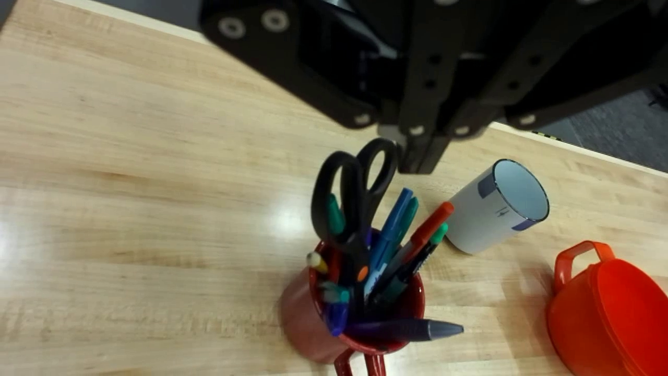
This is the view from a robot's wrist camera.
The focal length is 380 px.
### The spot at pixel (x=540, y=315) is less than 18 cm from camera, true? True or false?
False.

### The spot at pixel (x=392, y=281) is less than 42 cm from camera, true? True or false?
True.

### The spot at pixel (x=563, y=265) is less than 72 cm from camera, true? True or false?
True.

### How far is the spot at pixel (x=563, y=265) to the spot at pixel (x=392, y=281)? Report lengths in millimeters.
311

